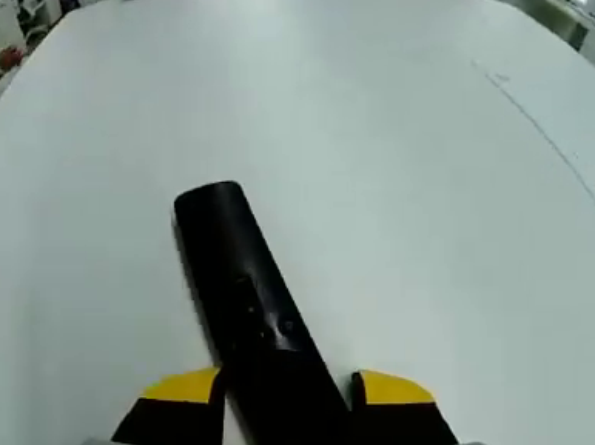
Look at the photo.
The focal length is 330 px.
### What depth would a depth sensor at the camera report for the spot at column 142, row 257? Round it.
Roughly 16 cm

### Okay, the spot at column 11, row 256 versus the spot at column 60, row 62: which one's closer to the camera?
The spot at column 11, row 256

### depth of the spot at column 26, row 167
Round it.
Roughly 19 cm

